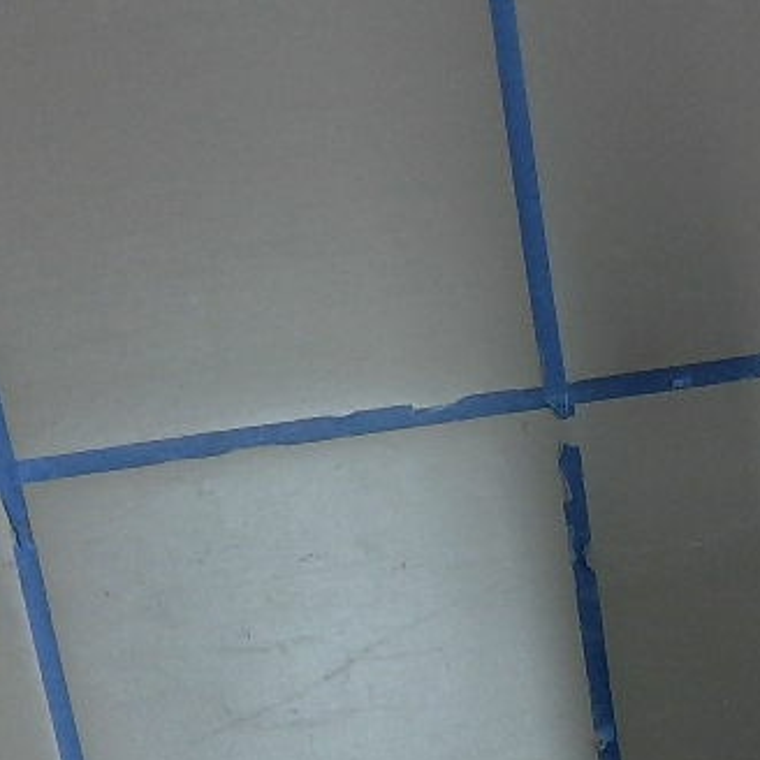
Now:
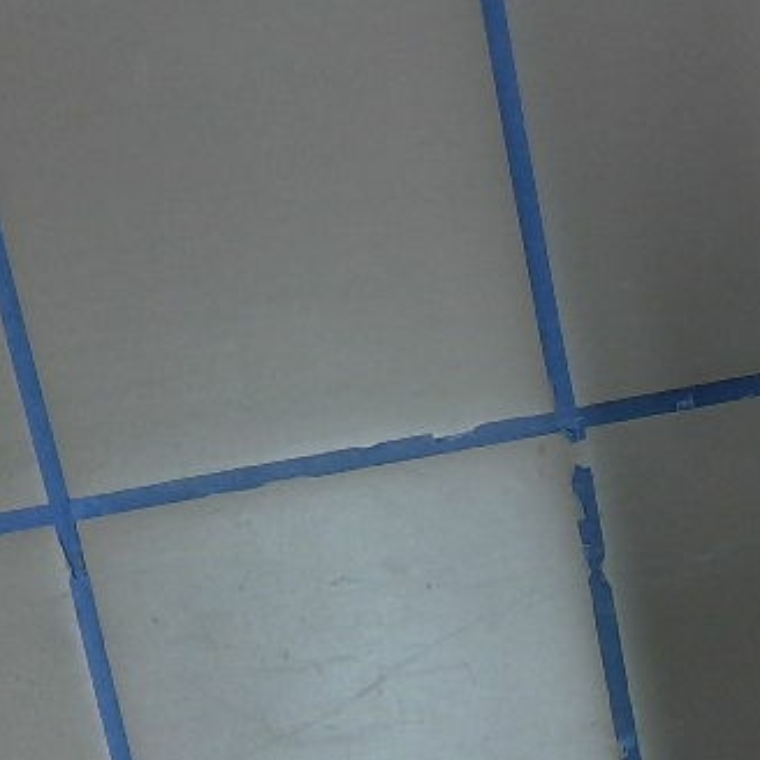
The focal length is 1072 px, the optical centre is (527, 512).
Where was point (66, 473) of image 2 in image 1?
[11, 433]
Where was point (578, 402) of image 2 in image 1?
[568, 377]
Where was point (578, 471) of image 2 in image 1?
[565, 450]
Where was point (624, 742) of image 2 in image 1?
[602, 734]
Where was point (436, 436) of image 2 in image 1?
[416, 408]
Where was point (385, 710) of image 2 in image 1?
[352, 694]
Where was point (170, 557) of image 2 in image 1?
[125, 527]
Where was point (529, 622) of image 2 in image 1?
[507, 606]
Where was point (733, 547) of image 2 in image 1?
[723, 535]
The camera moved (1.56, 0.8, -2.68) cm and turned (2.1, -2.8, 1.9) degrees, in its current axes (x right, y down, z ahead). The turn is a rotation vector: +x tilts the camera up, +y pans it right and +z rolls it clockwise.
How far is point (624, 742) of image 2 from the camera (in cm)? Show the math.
In image 1: (602, 734)
Lens distortion: small
Corrected for the turn = (602, 734) rotated by (-2.1, 2.8, -1.9) degrees = (664, 773)
Shift in x = 664 − 624 = 40 px
Pixels from centre = 664 − 527 = 137 px
Depth = (focal length × move right − pixels from centre × move ahead) / shift = (1072 × 1.56 − 137 × (-2.68)) / 40 = (1672.32 − (-367.16)) / 40 = 2039.48 / 40 = 51.0 cm
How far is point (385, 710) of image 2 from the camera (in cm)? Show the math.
In image 1: (352, 694)
Lens distortion: small
Corrected for the turn = (352, 694) rotated by (-2.1, 2.8, -1.9) degrees = (411, 738)
Shift in y = 738 − 710 = 28 px
Pixels from centre = 738 − 512 = 226 px
Depth = (focal length × move down − pixels from centre × move ahead) / shift = (1072 × 0.8 − 226 × (-2.68)) / 28 = (857.6 − (-605.68)) / 28 = 1463.28 / 28 = 52.3 cm
